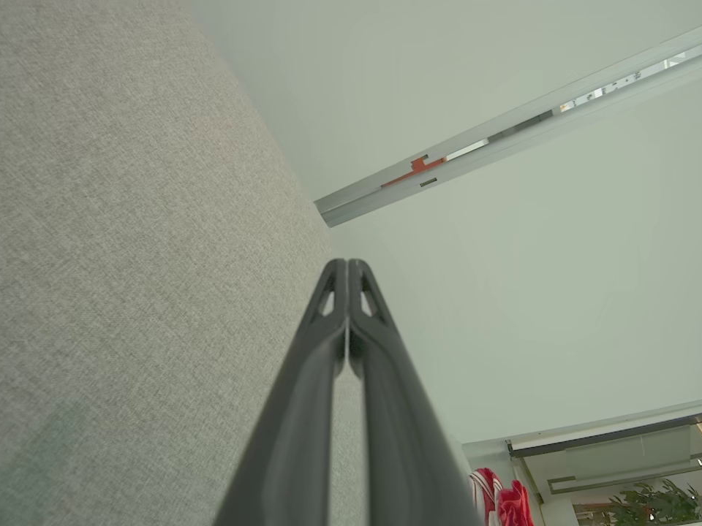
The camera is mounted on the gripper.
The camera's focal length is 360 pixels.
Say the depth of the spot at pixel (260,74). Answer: Approx. 65.3 centimetres.
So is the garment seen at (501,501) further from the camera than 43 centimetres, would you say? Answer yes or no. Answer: Yes.
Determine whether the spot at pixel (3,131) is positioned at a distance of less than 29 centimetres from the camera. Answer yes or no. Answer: Yes.
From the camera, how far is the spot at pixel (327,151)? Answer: Approx. 72.5 centimetres.
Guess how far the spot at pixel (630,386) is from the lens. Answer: Approx. 99.9 centimetres.
